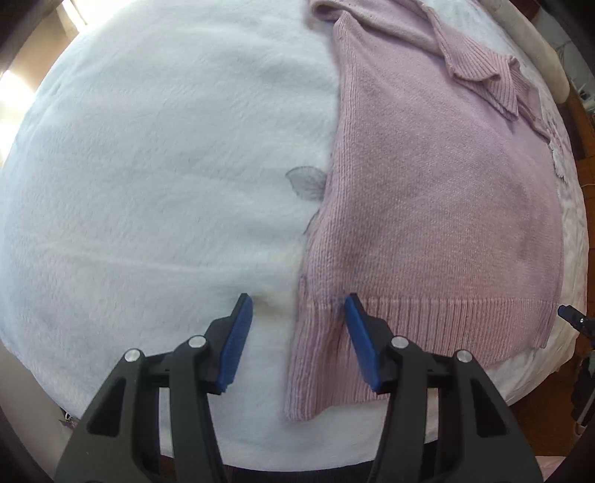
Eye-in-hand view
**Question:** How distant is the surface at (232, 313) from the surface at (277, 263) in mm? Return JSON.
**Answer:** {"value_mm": 39}

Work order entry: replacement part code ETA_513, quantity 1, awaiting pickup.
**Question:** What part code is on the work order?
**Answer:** The part code is ETA_513.

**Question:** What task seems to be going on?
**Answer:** A gripper appears to be handling or folding a garment laid on a bed-like surface.

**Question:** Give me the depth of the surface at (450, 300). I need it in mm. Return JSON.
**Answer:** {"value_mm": 139}

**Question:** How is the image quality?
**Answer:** Slightly soft, bright at upper left

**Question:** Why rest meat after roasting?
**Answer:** Resting helps the meat hold on to its juices when it is cut.

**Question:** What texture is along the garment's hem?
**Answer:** Vertical ribbed knit

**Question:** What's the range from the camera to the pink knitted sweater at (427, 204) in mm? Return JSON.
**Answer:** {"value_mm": 143}

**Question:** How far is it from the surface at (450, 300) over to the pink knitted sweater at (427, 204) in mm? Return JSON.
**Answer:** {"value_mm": 73}

